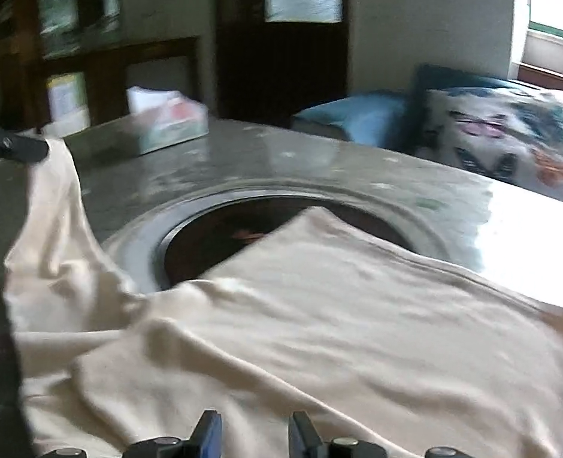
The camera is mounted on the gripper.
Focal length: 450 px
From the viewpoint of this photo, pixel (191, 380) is 24 cm away.
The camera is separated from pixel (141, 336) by 26 cm.
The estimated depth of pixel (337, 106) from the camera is 158 cm.
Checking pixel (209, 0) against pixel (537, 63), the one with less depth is pixel (537, 63).
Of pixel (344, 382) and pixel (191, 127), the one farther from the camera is pixel (191, 127).
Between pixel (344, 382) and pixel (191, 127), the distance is 55 cm.
